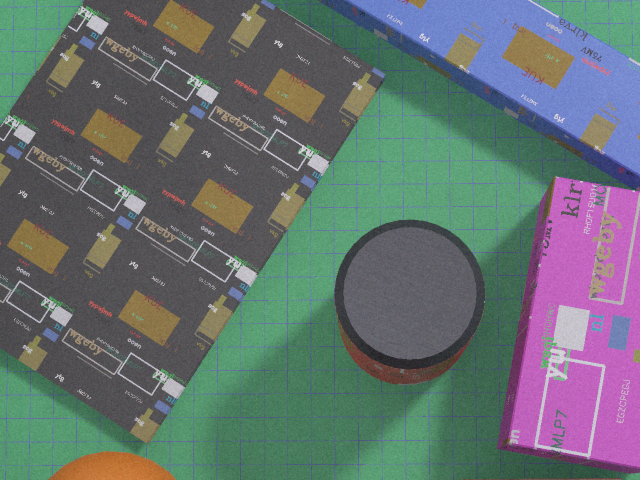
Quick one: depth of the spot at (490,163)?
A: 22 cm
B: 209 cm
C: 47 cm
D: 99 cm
D: 99 cm
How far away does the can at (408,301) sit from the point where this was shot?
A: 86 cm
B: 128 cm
A: 86 cm
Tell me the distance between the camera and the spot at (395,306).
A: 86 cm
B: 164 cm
A: 86 cm
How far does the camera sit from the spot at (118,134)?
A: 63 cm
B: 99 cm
B: 99 cm
